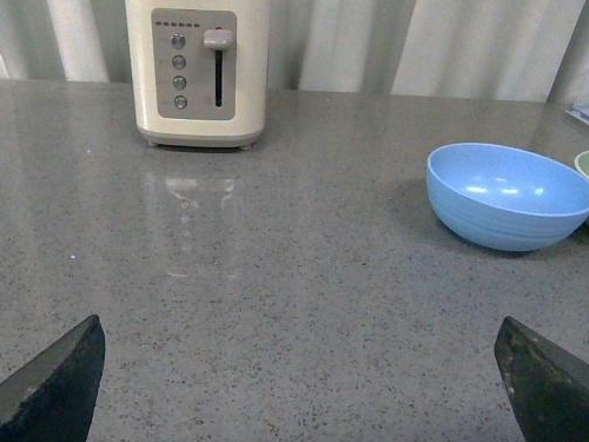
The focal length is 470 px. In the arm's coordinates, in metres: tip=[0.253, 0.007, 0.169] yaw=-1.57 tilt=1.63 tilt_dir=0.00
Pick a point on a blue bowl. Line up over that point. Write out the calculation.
Blue bowl: pixel (511, 193)
Spot straight below the gripper: below the image
Error right in the image ≈ 0.240 m
Error up in the image ≈ 0.326 m
Image right, in the arm's axes = (cos(yaw), sin(yaw)) = (cos(-1.57), sin(-1.57)) = (0.001, -1.000)
Image up, in the arm's axes = (-sin(yaw), cos(yaw)) = (1.000, 0.001)
Move = error right · image right + error up · image up = 0.240 · (0.001, -1.000) + 0.326 · (1.000, 0.001) = (0.326, -0.240) m
New position = tip + move = (0.253, 0.007) + (0.326, -0.240) = (0.579, -0.233) m
Distance to move = √(0.326² + (-0.240)²) = 0.405 m
Already lined up (within 0.02 m)? 0.405 ≥ 0.02, so no
